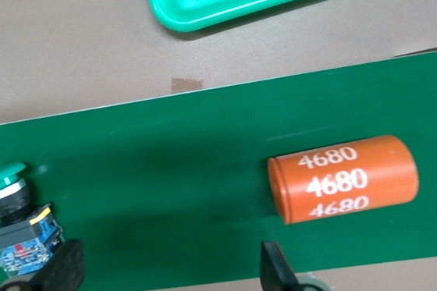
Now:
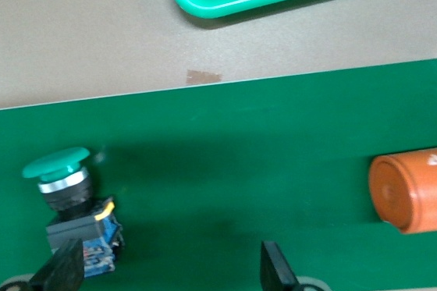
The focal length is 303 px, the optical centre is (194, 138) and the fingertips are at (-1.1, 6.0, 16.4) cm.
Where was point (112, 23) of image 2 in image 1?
[102, 39]
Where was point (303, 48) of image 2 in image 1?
[275, 53]
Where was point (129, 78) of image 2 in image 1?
[120, 88]
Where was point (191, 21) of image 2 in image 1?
[172, 34]
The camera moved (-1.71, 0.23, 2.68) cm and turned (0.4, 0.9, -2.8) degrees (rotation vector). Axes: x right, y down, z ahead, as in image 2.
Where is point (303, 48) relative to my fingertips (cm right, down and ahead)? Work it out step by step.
Same point in image 1: (275, 53)
Lens distortion: small
With the camera's turn undone = (275, 53) rotated by (-0.4, -0.9, 2.8) degrees = (274, 60)
Disparity in x = 274 - 303 = -29 px
Pixels from centre = 274 - 194 = 80 px
Depth = (focal length · move right - pixels from centre · move ahead) / disparity = (303 · (-1.71) - 80 · 2.68) / (-29) = (-518.13 - 214.4) / (-29) = -732.53 / (-29) = 25.3 cm
Right of the camera = (x - centre x) · depth / focal length = (303 - 194) · 25.3 / 303 = 9.1 cm
Down from the camera = (y - centre y) · depth / focal length = (48 - 138) · 25.3 / 303 = -7.5 cm
From the fingertips = (right, down, depth) - fingertips = (9.1, -7.5, 25.3) - (-1.1, 6.0, 16.4) = (10.2, -13.5, 8.9) cm
Would closing now pinch that exact spot? no
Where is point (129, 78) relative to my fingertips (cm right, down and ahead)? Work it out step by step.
Same point in image 1: (120, 88)
Lens distortion: small, but the parallax is too slight for a reliable depth
Estimated depth ≈ 25.9 cm
Right of the camera = (x - centre x) · depth / focal length = (129 - 194) · 25.9 / 303 = -5.6 cm
Down from the camera = (y - centre y) · depth / focal length = (78 - 138) · 25.9 / 303 = -5.1 cm
From the fingertips = (right, down, depth) - fingertips = (-5.6, -5.1, 25.9) - (-1.1, 6.0, 16.4) = (-4.5, -11.1, 9.5) cm
Would closing now pinch that exact spot? no
